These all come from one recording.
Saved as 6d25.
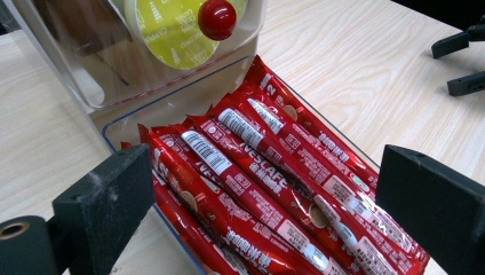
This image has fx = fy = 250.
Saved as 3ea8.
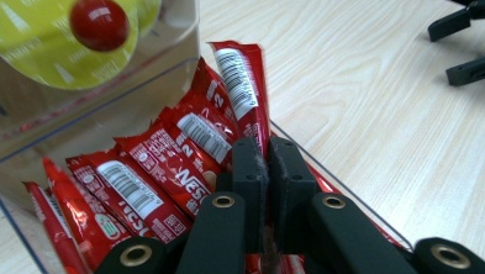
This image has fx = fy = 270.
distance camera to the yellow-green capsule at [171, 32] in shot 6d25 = 11.9 cm
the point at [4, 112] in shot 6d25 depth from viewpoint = 23.8 cm
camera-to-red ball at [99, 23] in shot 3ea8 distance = 8.1 cm
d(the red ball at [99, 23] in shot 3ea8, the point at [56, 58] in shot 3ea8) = 3.0 cm
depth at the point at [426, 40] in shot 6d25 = 39.5 cm
